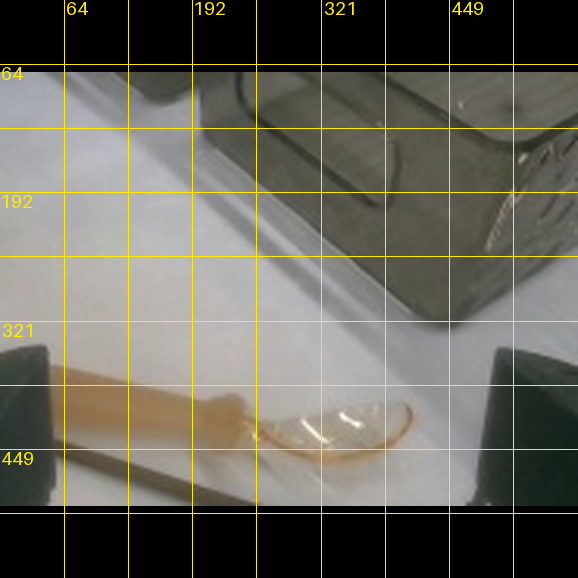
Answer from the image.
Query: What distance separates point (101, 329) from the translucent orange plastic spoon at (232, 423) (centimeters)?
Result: Around 6.5 centimeters.
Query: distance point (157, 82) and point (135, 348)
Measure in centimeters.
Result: Around 15.1 centimeters.
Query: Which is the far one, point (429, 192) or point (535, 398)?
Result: Point (429, 192).
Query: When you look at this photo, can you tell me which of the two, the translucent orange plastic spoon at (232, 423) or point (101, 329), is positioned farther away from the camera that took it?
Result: Point (101, 329).
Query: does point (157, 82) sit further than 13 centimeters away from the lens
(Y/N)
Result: Y.
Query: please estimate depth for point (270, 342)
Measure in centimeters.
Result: Around 23.6 centimeters.
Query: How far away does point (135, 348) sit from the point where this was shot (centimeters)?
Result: Around 23.0 centimeters.
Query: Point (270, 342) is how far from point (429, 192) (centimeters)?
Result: Around 7.1 centimeters.
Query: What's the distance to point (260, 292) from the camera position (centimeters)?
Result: Around 25.2 centimeters.
